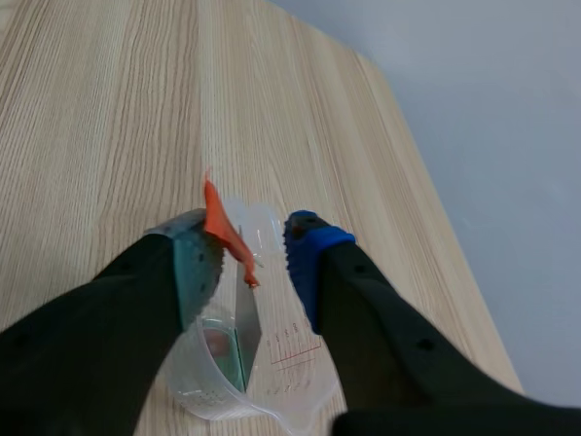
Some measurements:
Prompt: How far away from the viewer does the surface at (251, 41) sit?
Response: 516 millimeters.

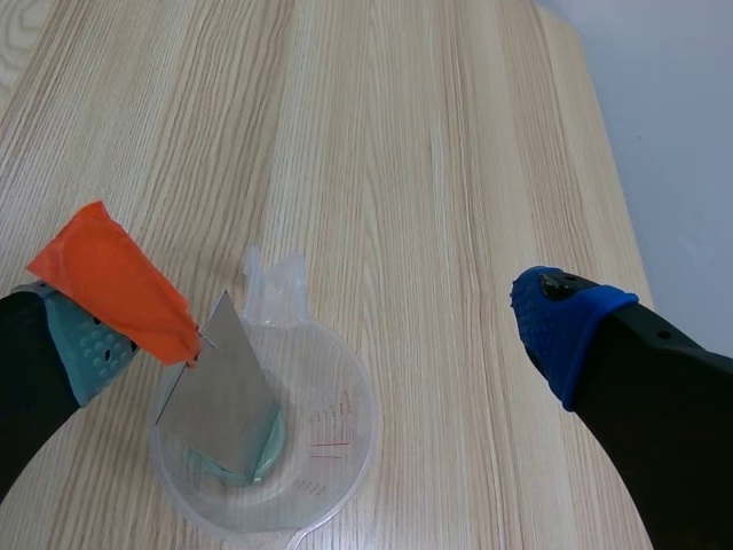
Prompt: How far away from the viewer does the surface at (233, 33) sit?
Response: 373 millimeters.

